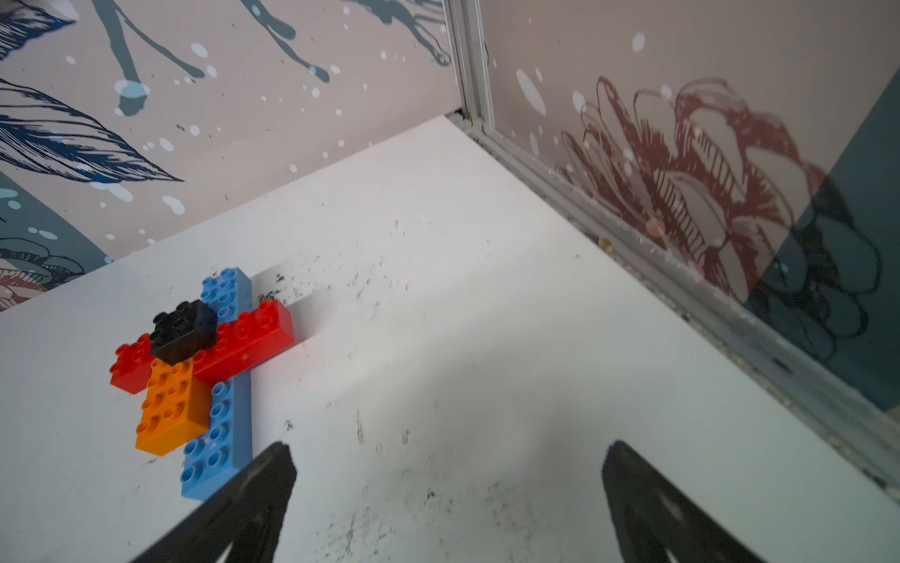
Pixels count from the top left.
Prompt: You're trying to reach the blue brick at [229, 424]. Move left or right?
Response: Left, as far as I can tell.

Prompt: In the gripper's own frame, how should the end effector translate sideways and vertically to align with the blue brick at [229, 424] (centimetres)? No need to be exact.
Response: You'd move 15 centimetres left and 9 centimetres down.

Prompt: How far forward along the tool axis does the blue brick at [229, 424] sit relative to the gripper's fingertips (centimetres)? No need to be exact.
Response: Still 8 centimetres.

